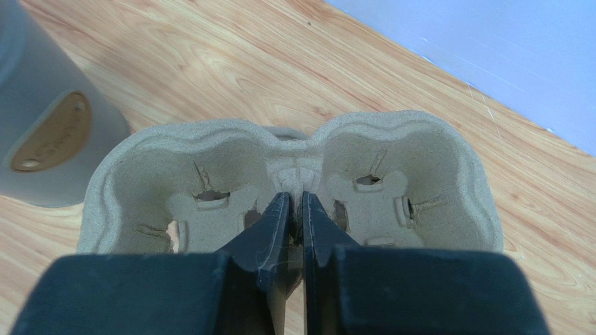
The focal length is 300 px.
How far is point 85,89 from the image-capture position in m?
0.197

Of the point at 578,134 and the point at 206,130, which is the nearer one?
the point at 206,130

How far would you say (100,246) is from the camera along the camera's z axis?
0.483 feet

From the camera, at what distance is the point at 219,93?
29.8 cm

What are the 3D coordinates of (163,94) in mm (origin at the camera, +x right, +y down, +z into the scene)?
(-127, -70, 290)

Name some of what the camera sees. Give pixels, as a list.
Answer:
- grey holder (137, 164)

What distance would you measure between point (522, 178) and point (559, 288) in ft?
0.350

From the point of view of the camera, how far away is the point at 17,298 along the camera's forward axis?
0.223m

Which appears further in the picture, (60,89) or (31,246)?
(31,246)

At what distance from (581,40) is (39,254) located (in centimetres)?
47.4

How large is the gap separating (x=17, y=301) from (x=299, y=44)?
1.094 feet

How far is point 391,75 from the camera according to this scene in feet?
1.087

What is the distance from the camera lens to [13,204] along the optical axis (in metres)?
0.243

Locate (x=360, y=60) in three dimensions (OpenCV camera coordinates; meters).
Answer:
(0.073, -0.118, 0.332)

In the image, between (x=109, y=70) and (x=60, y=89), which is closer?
(x=60, y=89)

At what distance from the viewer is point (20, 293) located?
22.4cm

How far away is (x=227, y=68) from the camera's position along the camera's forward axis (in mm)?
308

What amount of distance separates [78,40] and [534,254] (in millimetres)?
495
